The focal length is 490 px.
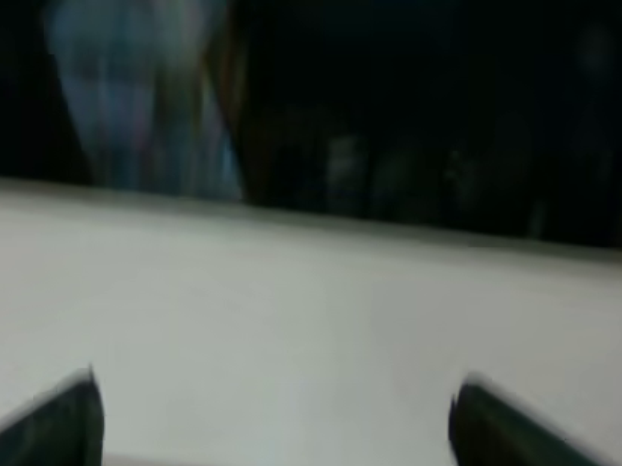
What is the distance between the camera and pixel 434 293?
25.76 inches

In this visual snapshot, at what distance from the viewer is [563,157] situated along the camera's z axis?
0.640m

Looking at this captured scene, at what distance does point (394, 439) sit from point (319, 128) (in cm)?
43.6

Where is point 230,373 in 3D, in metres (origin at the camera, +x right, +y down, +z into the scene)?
(-0.111, 0.191, 0.661)

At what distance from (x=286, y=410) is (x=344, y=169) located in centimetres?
33.8

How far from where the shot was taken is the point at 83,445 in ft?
0.284

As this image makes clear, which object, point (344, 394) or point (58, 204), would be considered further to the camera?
point (344, 394)

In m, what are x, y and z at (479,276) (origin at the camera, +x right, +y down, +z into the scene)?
(0.218, 0.057, 0.654)

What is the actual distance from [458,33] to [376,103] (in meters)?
0.125

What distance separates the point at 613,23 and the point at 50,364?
842 mm

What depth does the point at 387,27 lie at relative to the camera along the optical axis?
0.594m

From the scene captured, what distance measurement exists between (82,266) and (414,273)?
17.17 inches

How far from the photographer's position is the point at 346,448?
0.688m

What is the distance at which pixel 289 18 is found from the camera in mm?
587

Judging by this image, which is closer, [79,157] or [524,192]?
[79,157]

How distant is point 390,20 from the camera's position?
0.593 metres

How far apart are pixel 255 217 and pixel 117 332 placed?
0.246 meters

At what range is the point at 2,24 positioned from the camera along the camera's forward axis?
0.567m

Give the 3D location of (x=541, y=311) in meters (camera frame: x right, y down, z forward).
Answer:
(0.302, 0.104, 0.665)

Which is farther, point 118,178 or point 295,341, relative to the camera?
point 295,341

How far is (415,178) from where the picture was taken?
0.635 meters
